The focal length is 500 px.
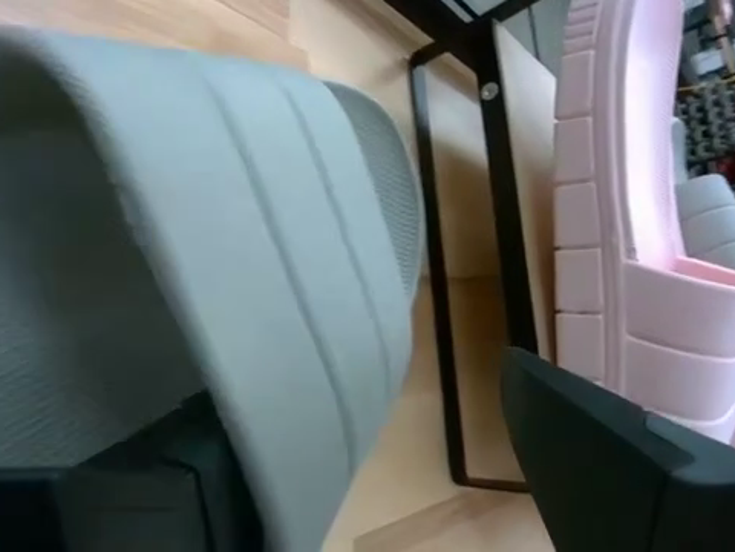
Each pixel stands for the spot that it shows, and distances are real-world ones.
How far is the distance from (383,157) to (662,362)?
0.124 meters

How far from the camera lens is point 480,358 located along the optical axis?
243mm

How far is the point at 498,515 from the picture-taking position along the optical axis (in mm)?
244

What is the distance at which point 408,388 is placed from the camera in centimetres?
20.3

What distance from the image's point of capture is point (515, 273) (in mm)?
195

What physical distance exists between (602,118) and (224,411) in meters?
0.180

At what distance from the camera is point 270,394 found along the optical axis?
77mm

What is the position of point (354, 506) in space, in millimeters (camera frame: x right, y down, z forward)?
(-5, 82, 175)

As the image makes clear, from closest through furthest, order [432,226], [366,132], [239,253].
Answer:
[239,253], [366,132], [432,226]

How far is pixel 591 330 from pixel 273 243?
0.149 m

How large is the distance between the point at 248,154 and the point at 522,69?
0.177 m

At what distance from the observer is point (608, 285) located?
0.189m

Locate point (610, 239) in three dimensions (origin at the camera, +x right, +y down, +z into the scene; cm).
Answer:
(9.1, -1.4, 18.9)

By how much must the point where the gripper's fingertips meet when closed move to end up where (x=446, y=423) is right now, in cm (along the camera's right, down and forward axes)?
(2.8, 4.6, 11.2)

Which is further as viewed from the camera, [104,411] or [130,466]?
[104,411]

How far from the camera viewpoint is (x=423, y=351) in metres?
0.216

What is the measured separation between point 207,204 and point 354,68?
0.524ft

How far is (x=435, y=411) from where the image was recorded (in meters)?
0.217

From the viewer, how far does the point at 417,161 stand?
0.235 m

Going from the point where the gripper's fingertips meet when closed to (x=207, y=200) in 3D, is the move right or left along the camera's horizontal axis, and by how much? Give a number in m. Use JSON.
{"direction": "left", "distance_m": 0.031}

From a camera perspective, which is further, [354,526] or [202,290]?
[354,526]

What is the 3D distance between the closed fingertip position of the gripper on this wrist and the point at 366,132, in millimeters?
86

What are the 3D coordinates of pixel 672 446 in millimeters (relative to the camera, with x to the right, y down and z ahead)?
(39, 22, 64)

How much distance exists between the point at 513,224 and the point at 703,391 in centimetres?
9.0

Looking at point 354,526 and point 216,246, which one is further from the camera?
point 354,526

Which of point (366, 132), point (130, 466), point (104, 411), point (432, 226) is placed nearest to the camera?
point (130, 466)

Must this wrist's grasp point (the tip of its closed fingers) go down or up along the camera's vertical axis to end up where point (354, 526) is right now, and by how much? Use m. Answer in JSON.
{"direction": "down", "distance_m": 0.068}
